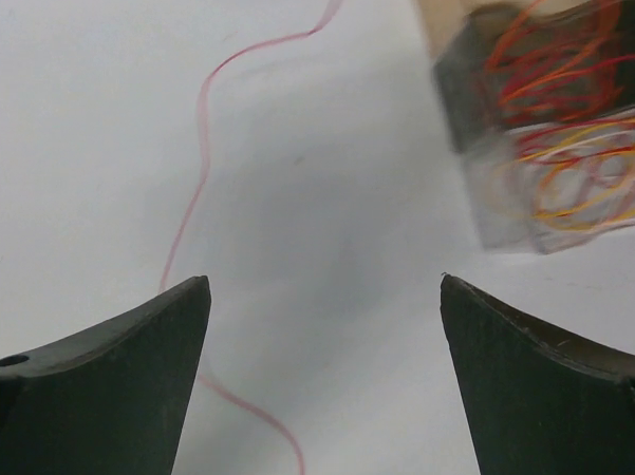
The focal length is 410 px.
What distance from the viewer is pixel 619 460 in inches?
2.38

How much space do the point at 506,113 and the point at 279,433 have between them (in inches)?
10.09

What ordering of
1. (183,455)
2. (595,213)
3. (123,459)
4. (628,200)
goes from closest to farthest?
(123,459) < (183,455) < (628,200) < (595,213)

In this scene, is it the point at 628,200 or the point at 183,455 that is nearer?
the point at 183,455

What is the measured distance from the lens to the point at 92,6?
29.0cm

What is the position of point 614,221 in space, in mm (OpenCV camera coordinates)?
(212, -12, 287)

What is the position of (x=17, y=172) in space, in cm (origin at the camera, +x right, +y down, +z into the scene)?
(-19.5, -4.2, 27.1)

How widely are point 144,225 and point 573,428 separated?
10.48 inches

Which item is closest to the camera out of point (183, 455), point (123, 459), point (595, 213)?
point (123, 459)

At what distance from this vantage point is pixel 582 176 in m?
0.307

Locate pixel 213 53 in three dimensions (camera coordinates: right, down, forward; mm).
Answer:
(-75, -133, 299)

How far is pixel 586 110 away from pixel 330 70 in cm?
18.9

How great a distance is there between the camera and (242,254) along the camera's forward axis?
284 millimetres

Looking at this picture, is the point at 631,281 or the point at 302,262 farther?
the point at 631,281

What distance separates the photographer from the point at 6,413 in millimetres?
57

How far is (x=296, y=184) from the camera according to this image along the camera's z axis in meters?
0.296

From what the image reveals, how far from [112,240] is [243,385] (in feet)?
0.424

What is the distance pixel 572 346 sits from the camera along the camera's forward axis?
8.1cm

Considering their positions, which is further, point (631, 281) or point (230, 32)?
point (631, 281)

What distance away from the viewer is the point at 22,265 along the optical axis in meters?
0.264

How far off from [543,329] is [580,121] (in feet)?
0.855

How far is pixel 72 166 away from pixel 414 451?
0.303 m

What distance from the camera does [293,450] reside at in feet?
0.896
